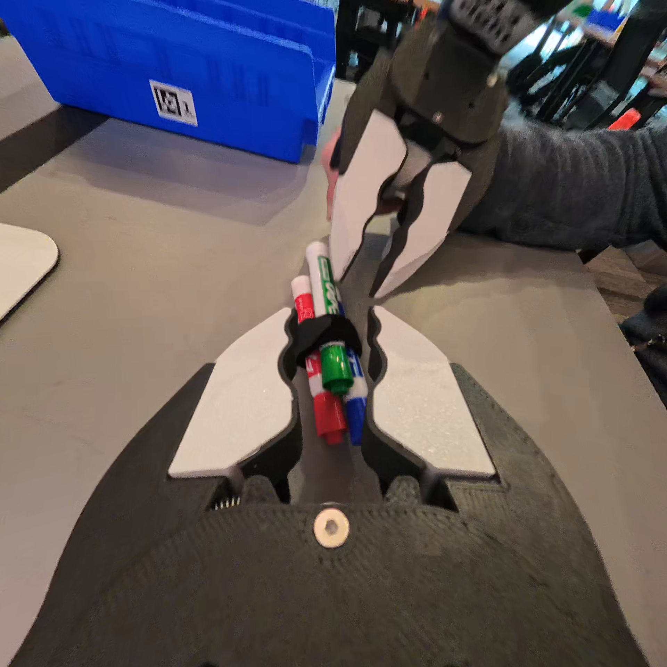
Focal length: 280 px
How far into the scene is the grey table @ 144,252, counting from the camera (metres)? That's 0.219 metres.
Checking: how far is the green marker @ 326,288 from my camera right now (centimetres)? About 18.9 centimetres.
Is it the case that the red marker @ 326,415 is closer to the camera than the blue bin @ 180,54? yes
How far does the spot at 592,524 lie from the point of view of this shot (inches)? It's about 6.9 inches away.
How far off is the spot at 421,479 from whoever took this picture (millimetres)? Roughly 63 millimetres from the viewpoint.
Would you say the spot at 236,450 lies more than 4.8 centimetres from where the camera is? yes
